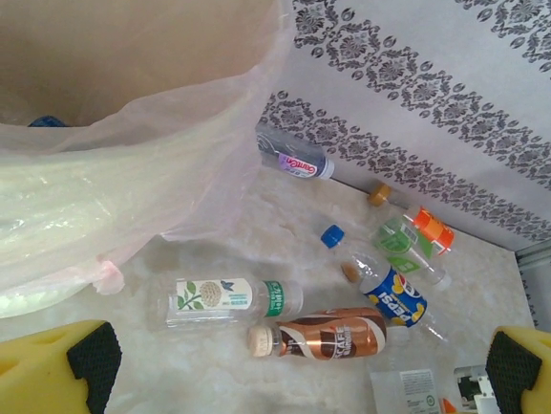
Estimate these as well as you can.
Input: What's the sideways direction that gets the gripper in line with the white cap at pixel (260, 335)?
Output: left
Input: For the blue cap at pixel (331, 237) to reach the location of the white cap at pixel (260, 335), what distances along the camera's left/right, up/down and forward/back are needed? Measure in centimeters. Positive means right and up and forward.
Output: [-8.6, -9.6, -10.4]
